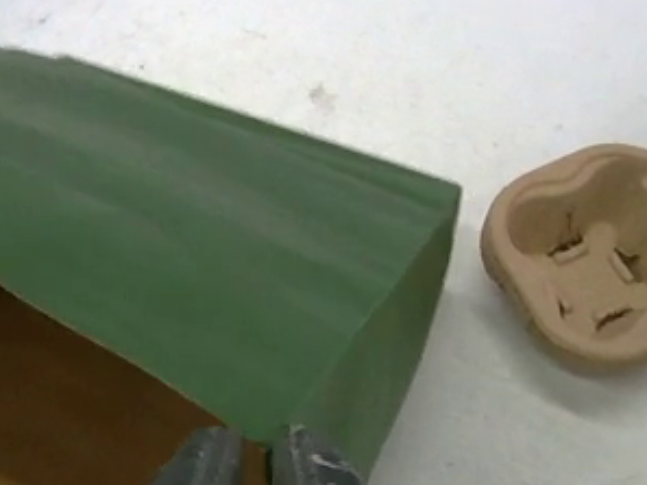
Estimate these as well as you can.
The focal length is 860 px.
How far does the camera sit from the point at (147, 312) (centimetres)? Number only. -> 16.0
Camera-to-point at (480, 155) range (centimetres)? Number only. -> 50.9
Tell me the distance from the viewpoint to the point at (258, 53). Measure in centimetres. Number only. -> 54.7
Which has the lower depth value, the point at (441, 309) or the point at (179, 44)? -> point at (441, 309)
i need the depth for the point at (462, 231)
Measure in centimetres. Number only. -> 48.4
